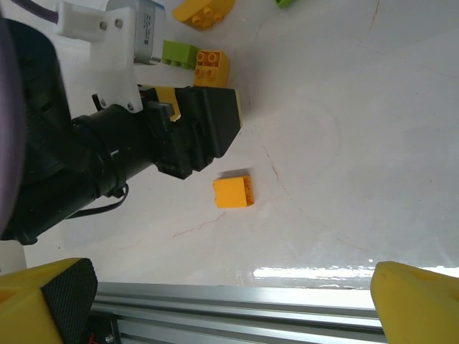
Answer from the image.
The gripper's maximum opening is 3 cm. Is the orange lego at pixel x=233, y=192 narrow enough to go between the fingers? Write 1 for yes and 0 for no.
Answer: 0
Going from the orange lego at pixel x=233, y=192 to the aluminium rail at pixel x=237, y=312, what are the camera-frame left/right, up/down and forward/back distances? In centimeters, please.
Answer: 0.5 right, then 14.4 down, then 3.7 forward
